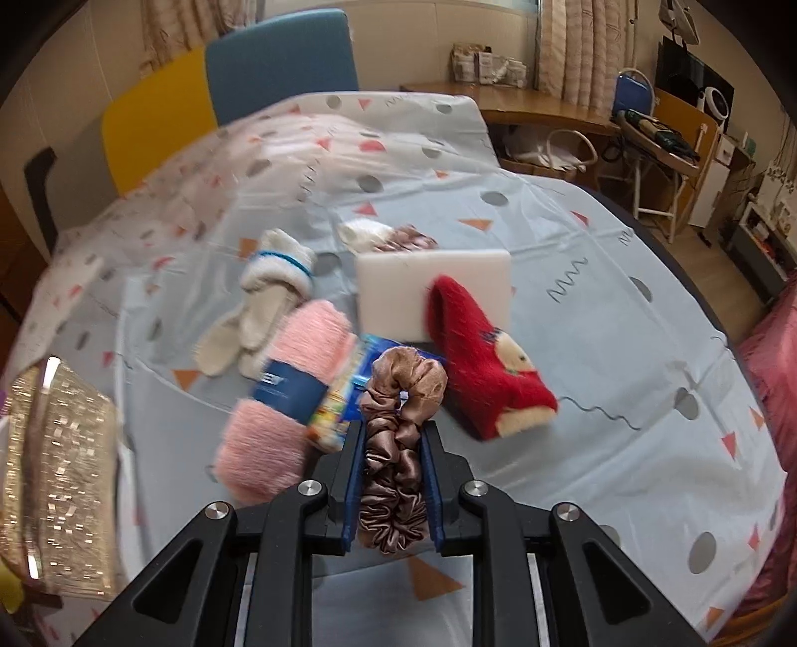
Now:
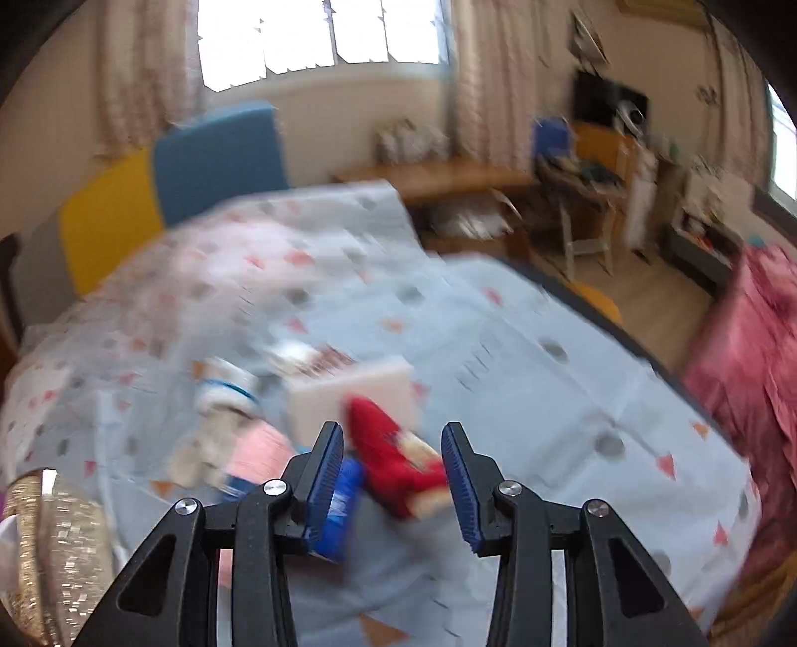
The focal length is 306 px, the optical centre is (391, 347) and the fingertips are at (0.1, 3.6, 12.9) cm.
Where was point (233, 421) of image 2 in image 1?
[282, 297]
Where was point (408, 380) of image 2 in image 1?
[507, 272]
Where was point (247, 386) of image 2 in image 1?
[305, 260]
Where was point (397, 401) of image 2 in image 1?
[492, 294]
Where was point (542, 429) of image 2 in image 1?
[629, 365]
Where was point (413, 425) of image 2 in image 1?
[506, 326]
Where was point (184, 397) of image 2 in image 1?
[225, 275]
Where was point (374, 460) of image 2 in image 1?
[464, 354]
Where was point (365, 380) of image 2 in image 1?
[458, 261]
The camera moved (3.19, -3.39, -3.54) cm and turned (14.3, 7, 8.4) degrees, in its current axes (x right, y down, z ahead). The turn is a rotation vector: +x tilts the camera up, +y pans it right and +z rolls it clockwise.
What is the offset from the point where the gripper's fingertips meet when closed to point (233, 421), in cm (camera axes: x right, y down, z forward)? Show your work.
In image 1: (282, 297)
Lens distortion: too large to triangulate
Depth by eye ≈ 22.6 cm
Right of the camera ≈ -13.2 cm
Down from the camera ≈ 6.2 cm
From the fingertips = (right, down, depth) - fingertips = (-13.2, 6.2, 22.6) - (0.1, 3.6, 12.9) = (-13.3, 2.6, 9.7) cm
Is that point where the fingertips would close? no
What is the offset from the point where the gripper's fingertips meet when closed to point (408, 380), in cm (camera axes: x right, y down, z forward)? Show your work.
In image 1: (507, 272)
Lens distortion: too large to triangulate
Depth by eye ≈ 22.5 cm
Right of the camera = (x - centre x) · depth / focal length = (408 - 391) · 22.5 / 306 = 1.2 cm
Down from the camera = (y - centre y) · depth / focal length = (380 - 347) · 22.5 / 306 = 2.4 cm
From the fingertips = (right, down, depth) - fingertips = (1.2, 2.4, 22.5) - (0.1, 3.6, 12.9) = (1.1, -1.2, 9.6) cm
Is that point where the fingertips would close? no
